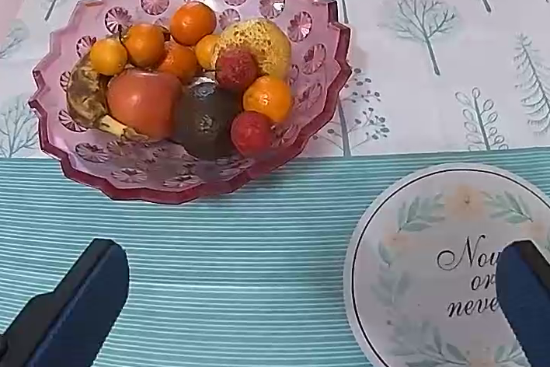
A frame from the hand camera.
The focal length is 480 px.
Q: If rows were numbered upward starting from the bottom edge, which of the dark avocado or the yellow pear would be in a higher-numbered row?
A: The yellow pear.
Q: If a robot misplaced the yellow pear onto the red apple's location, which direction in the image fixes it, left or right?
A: Right.
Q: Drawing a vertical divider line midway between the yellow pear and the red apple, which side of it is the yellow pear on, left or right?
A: Right.
